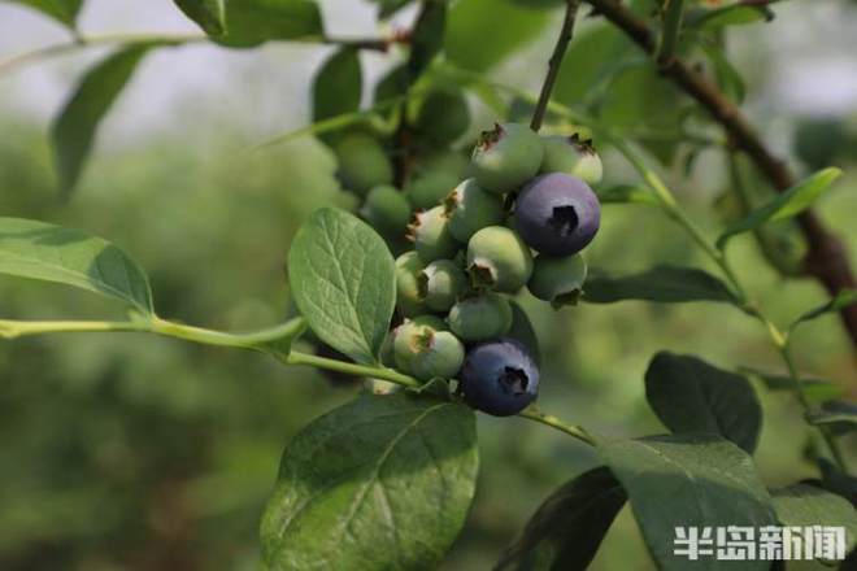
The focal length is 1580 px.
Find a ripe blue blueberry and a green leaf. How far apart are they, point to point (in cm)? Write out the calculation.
Ripe blue blueberry: at (557, 214), depth ≈ 28.6 cm
Green leaf: at (343, 282), depth ≈ 30.0 cm
Offset across the image ≈ 4.1 cm
Depth offset = 30.0 − 28.6 = 1.4 cm
Distance = √(offset across the image² + depth offset²) = √(4.1² + 1.4²) = 4.3 cm
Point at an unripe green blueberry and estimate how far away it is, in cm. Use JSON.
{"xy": [507, 157], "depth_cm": 29.0}
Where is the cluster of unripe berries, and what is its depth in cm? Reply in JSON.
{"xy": [488, 261], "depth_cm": 28.7}
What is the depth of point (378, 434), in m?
0.278
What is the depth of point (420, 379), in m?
0.291
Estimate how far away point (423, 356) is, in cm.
28.8
